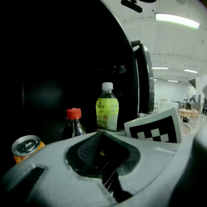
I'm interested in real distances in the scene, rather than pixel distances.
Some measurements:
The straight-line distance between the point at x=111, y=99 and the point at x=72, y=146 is 4.4 inches.
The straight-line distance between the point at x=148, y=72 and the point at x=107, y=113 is 7.4 inches.
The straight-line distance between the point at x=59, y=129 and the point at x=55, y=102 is 5.9 inches.
